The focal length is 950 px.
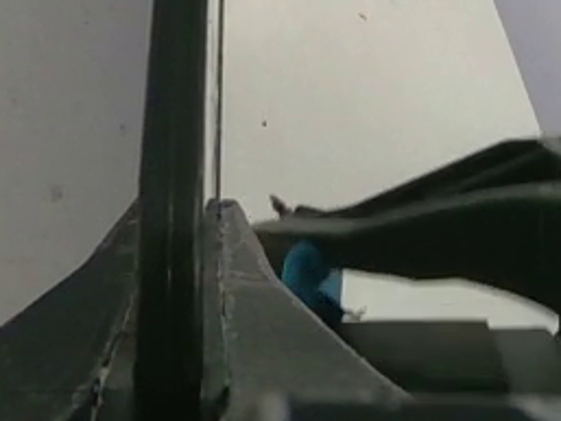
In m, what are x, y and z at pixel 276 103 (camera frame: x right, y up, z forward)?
(-0.002, 0.049, 0.423)

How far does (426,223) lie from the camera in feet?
0.65

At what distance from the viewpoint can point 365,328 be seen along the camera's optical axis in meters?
0.25

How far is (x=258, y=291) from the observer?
0.10 m

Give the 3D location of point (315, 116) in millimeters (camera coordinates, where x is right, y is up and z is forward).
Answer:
(16, 45, 449)

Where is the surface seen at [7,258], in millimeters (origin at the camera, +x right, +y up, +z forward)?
(-82, -14, 282)

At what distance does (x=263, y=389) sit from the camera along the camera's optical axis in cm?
8.0

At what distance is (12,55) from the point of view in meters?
0.30

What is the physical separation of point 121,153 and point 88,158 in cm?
1.6

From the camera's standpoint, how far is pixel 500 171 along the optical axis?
231 millimetres

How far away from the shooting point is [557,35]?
72.1 cm

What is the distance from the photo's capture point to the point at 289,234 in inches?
8.85

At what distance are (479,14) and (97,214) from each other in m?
0.43

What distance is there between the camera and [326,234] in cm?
22.2
